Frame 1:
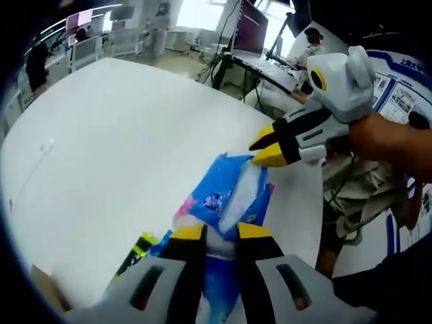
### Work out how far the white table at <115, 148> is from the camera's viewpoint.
approx. 193 mm

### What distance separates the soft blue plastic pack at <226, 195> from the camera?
approx. 141 mm

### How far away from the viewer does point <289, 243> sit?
approx. 182 mm

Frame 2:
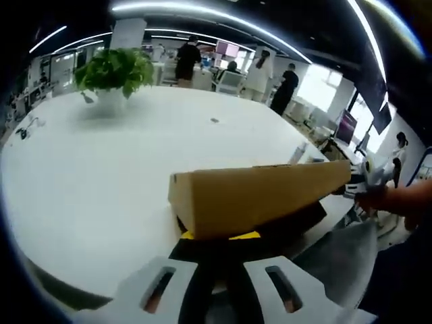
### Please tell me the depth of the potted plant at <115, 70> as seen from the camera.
approx. 314 mm

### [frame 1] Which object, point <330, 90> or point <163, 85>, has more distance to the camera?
point <163, 85>

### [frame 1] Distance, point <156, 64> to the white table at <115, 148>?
approx. 3123 mm

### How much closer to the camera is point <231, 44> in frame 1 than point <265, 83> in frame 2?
2095 mm

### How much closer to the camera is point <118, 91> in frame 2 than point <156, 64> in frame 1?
1864 mm

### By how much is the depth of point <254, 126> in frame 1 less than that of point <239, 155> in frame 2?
130 mm

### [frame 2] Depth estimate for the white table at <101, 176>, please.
approx. 253 mm

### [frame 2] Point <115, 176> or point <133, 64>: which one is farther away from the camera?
point <133, 64>

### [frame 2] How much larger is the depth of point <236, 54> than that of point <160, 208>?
approx. 2518 mm

